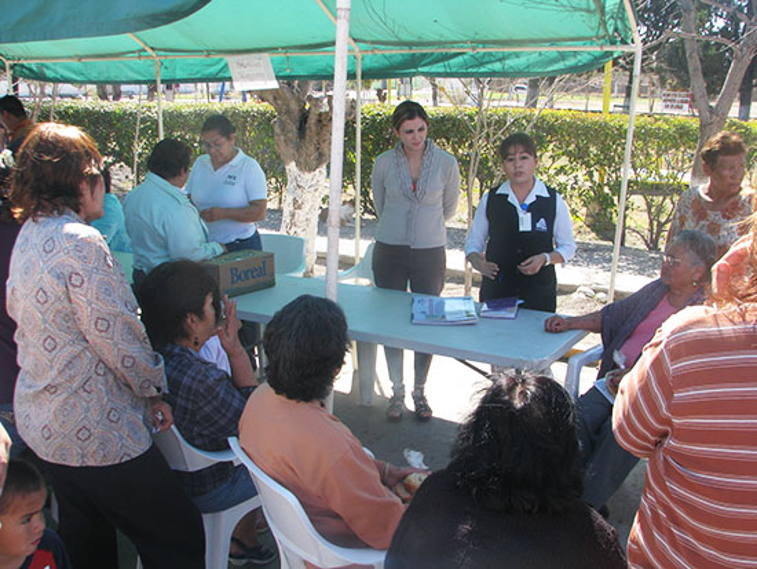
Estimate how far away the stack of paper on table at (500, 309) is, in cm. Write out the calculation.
Endpoints: (480, 308), (518, 308)
True size ≈ 19.7 cm
Size in the image = 518 − 480 = 38 px
Focal length ≈ 650 px
Distance from the camera = focal length × true size ÷ size in the image = 650 × 19.7 ÷ 38 = 337.0 cm
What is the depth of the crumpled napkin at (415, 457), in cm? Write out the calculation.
Endpoints: (403, 449), (427, 468)
True size ≈ 10.8 cm
Size in the image = √((427 − 403)² + (468 − 449)²) = 31 px
Distance from the camera = focal length × true size ÷ size in the image = 650 × 10.8 ÷ 31 = 226.5 cm
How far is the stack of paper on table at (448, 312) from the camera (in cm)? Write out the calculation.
Endpoints: (411, 309), (477, 311)
True size ≈ 33.6 cm
Size in the image = √((477 − 411)² + (311 − 309)²) = 66 px
Distance from the camera = focal length × true size ÷ size in the image = 650 × 33.6 ÷ 66 = 330.9 cm
